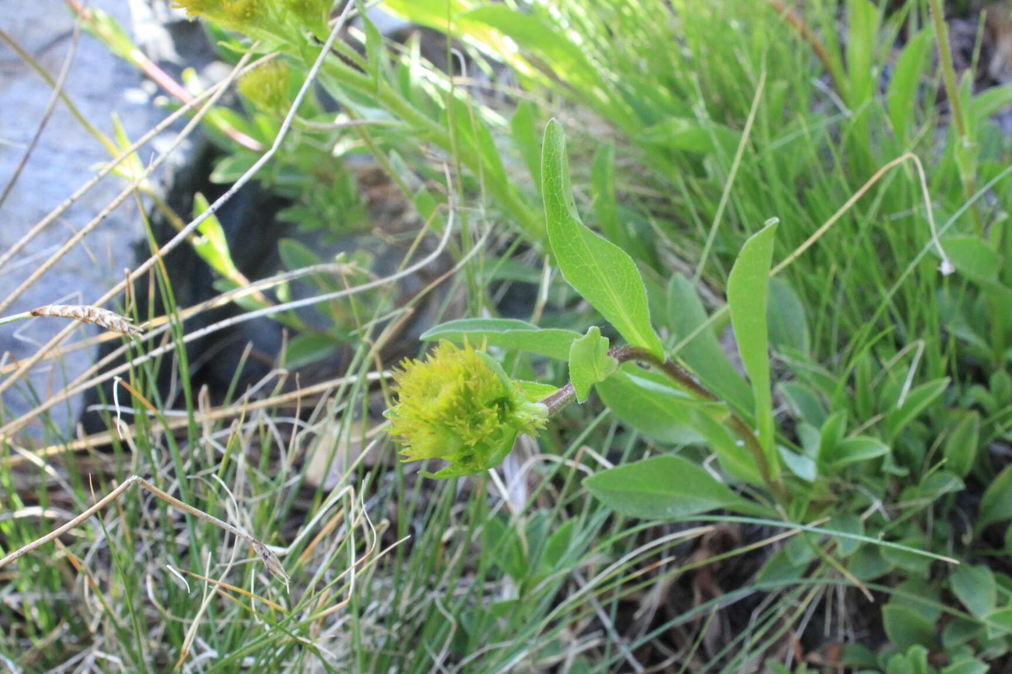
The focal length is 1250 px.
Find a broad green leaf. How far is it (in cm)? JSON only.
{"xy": [755, 327], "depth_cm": 25.0}
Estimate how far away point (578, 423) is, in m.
0.339
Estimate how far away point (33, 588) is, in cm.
31.4
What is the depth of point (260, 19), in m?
0.248
